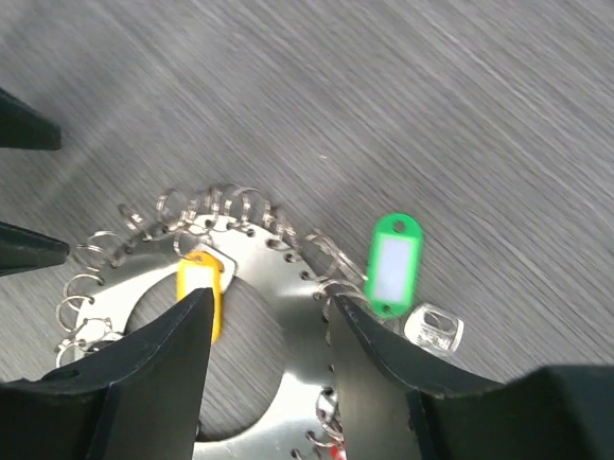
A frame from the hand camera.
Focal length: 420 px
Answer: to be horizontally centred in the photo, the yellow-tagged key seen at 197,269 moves right.
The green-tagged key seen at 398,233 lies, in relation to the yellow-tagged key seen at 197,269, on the right side of it in the image.
